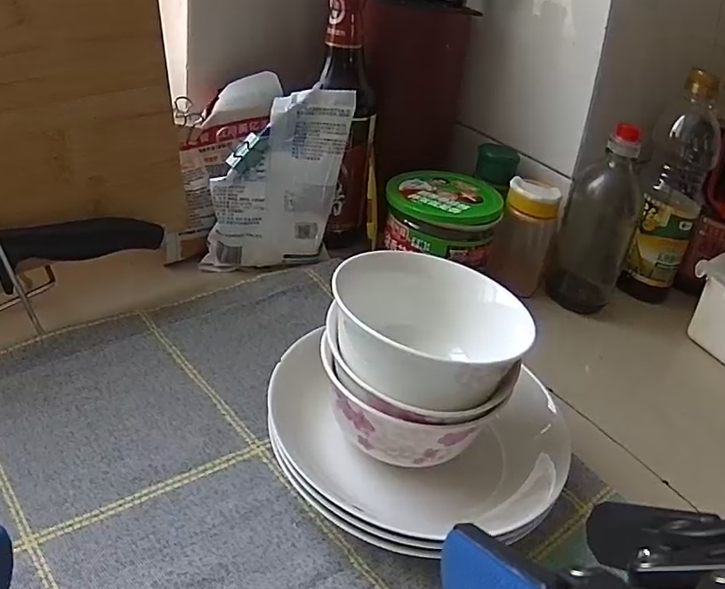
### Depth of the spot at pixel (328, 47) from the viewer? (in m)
0.542 meters

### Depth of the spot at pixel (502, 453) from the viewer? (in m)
0.400 meters

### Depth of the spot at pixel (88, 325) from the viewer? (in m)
0.470 meters

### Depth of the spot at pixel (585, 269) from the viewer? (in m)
0.590 meters

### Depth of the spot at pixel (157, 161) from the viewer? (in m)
0.486 meters

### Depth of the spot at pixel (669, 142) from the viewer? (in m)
0.588 meters

